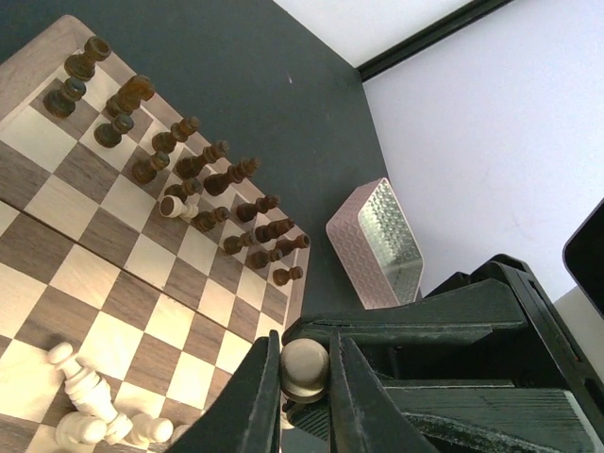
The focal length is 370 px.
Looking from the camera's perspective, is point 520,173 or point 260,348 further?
point 520,173

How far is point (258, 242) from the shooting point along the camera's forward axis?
34.2 cm

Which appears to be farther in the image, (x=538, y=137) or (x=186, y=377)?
(x=538, y=137)

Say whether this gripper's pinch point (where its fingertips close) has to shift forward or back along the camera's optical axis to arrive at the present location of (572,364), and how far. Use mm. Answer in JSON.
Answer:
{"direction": "forward", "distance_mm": 23}

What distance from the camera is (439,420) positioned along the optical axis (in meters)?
0.10

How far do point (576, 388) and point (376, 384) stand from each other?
0.08 metres

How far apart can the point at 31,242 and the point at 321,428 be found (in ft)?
0.59

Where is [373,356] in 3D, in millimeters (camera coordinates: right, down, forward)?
(27, 49, 143)

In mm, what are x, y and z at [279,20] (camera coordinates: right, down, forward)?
(-37, -328, 577)

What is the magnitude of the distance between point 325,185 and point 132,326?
0.36 metres

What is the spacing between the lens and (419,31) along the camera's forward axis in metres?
0.78

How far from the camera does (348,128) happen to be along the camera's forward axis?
0.67 metres

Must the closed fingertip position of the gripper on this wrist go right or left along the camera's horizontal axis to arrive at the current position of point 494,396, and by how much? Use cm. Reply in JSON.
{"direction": "right", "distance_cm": 5.2}

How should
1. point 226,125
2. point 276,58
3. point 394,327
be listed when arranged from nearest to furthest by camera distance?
point 394,327 < point 226,125 < point 276,58

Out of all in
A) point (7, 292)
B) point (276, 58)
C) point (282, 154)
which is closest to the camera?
point (7, 292)

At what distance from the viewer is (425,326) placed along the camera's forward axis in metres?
0.12

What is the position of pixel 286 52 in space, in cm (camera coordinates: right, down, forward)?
(-2.6, -26.9, 56.0)

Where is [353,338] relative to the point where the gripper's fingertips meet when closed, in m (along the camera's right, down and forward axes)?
(0.014, -0.001, 0.014)

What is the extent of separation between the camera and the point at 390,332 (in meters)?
0.11

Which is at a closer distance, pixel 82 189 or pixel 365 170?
pixel 82 189

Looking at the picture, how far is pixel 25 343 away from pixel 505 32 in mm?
873

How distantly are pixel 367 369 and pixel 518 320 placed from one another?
0.256ft

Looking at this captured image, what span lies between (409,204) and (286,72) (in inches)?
16.12

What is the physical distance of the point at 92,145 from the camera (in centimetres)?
23.6

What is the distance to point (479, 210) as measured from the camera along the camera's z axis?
0.73m

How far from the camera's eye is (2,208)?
0.613 feet

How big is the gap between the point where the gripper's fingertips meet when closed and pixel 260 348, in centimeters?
1.9
